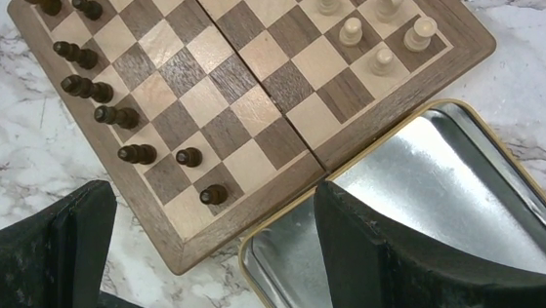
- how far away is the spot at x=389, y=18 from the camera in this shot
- 30.3 cm
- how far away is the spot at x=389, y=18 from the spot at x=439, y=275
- 26.5 cm
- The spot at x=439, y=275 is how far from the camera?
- 7.1 cm
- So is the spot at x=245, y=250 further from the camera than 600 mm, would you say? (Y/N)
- N
